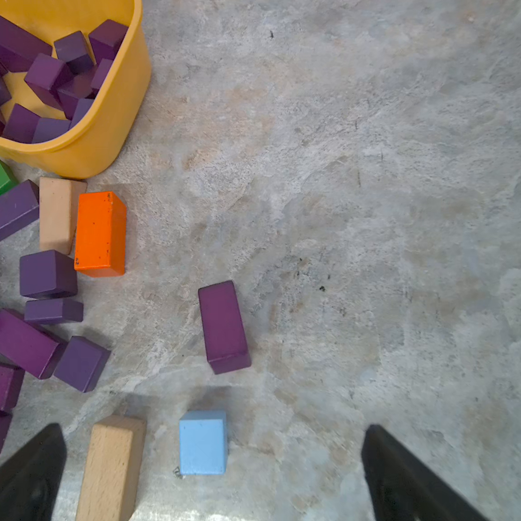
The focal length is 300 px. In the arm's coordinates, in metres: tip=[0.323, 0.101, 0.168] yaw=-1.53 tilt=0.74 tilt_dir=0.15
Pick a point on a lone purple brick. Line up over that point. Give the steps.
Lone purple brick: pixel (224, 327)
Spot straight below the gripper: (241, 391)
Error right in the image ≈ -0.012 m
Error up in the image ≈ 0.045 m
Image right, in the arm's axes = (cos(yaw), sin(yaw)) = (cos(-1.53), sin(-1.53)) = (0.041, -0.999)
Image up, in the arm's axes = (-sin(yaw), cos(yaw)) = (0.999, 0.041)
Move = error right × image right + error up × image up = -0.012 × (0.041, -0.999) + 0.045 × (0.999, 0.041) = (0.044, 0.014) m
Goal = tip + move = (0.323, 0.101) + (0.044, 0.014) = (0.367, 0.115) m
Distance to move = √(0.044² + 0.014²) = 0.046 m
Lined up before moving (within 0.02 m)? 0.046 ≥ 0.02, so no
